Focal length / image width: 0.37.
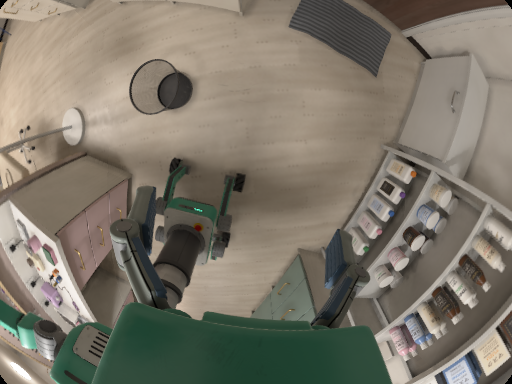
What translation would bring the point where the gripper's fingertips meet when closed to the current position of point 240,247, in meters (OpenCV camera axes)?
(-0.110, 0.393, 1.247)

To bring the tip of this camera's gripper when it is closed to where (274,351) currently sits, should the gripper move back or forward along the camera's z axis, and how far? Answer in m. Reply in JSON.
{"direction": "back", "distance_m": 0.093}

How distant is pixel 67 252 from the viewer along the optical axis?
528 mm

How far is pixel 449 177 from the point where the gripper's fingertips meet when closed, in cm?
95.2

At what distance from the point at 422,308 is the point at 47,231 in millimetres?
1602

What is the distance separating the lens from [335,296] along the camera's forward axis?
0.071 metres

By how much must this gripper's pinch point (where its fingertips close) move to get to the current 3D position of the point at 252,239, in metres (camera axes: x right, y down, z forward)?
(-0.020, 0.322, 1.217)

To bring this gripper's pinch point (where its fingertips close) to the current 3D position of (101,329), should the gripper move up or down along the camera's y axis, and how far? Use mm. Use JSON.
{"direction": "down", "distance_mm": 335}

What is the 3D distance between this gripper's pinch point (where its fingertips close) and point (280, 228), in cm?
121.8

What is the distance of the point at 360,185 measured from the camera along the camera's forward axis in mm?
1184

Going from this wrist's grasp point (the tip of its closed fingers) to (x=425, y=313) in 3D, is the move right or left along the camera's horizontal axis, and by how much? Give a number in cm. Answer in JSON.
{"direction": "right", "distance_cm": 70.1}

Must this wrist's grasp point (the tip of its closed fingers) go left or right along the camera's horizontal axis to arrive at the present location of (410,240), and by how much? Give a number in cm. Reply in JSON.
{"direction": "right", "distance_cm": 75.7}

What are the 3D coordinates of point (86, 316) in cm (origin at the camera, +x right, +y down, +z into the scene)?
(-114.4, 84.0, 70.6)

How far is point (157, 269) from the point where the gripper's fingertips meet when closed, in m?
0.632

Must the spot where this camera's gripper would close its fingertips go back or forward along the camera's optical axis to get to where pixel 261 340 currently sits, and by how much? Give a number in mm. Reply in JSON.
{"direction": "back", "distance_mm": 91}

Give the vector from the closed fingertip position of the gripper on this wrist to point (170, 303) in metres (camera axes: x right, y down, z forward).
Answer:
(-0.272, 0.341, 0.374)

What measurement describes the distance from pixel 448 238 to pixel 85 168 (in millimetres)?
2293

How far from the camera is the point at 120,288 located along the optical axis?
147.9cm

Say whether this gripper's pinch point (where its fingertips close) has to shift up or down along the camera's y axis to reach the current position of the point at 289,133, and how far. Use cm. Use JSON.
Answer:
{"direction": "up", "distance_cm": 35.7}

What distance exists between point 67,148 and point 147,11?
1.223 metres
